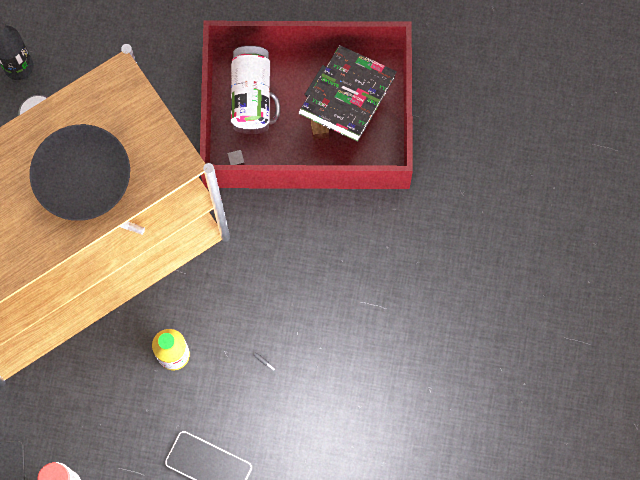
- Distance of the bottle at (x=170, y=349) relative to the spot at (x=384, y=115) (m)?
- about 0.64 metres
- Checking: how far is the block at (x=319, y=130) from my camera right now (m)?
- about 3.14 metres
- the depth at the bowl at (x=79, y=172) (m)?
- about 2.67 metres
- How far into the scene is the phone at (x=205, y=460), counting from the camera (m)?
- about 3.00 metres
